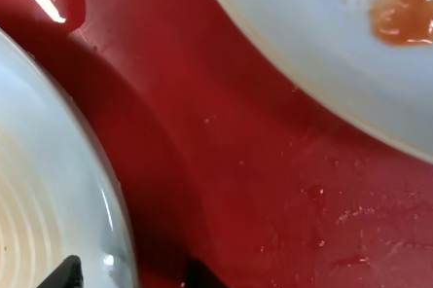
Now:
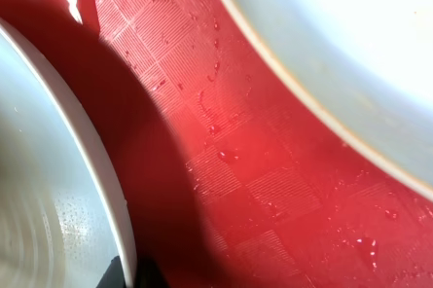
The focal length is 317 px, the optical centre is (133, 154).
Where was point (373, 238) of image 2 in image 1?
[321, 185]
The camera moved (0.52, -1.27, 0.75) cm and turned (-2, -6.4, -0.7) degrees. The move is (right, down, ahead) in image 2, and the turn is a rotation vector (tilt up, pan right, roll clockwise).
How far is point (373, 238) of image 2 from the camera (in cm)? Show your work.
In image 1: (321, 185)
Lens distortion: small
With the camera's turn undone = (321, 185) rotated by (2, 6.4, 0.7) degrees = (371, 179)
Parallax in y = 179 - 238 = -59 px
Pixels from centre = 179 - 154 = 25 px
Depth = (focal length × move down - pixels from centre × move ahead) / parallax = (317 × (-1.27) - 25 × 0.75) / (-59) = (-402.59 - 18.75) / (-59) = -421.34 / (-59) = 7.1 cm
